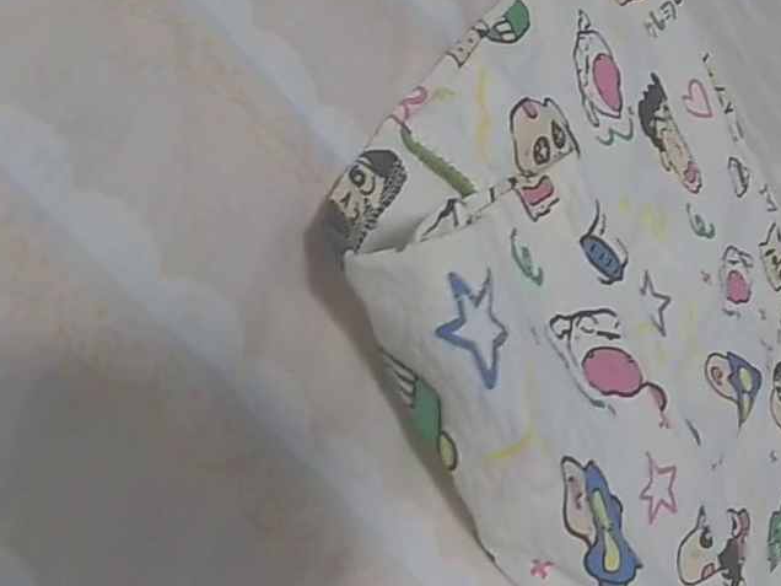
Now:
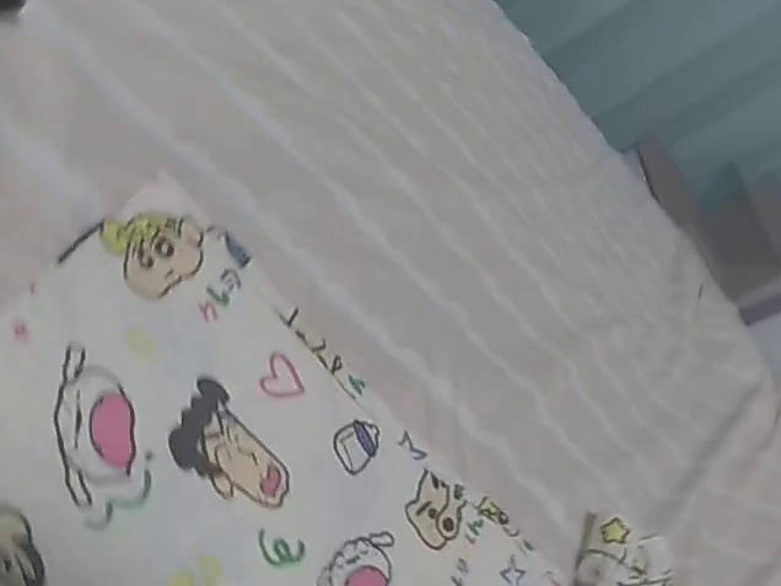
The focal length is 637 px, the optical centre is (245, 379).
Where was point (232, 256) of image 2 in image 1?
out of view
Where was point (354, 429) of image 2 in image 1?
[735, 164]
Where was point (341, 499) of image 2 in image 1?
[729, 211]
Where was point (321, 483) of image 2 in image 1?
[718, 192]
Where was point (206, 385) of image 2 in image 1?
[655, 80]
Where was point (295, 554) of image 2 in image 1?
[707, 232]
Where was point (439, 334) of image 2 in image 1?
[772, 130]
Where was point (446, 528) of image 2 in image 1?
out of view
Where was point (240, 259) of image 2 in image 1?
out of view
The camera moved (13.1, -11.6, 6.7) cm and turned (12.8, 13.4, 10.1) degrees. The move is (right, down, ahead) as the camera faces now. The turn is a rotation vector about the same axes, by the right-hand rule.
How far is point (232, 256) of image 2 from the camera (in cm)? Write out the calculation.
Same point in image 1: out of view, so can't triangulate
Depth ~ 29.8 cm
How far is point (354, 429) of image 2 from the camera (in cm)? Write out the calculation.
Same point in image 1: (735, 164)
Lens distortion: too large to triangulate
Depth ~ 31.7 cm
